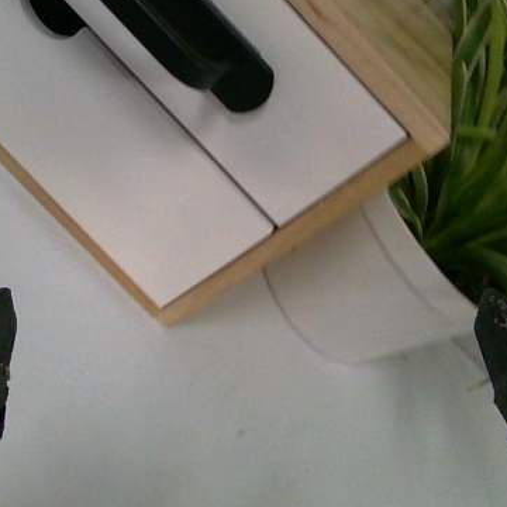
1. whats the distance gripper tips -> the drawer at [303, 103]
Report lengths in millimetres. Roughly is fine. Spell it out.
One hundred sixty-seven millimetres.
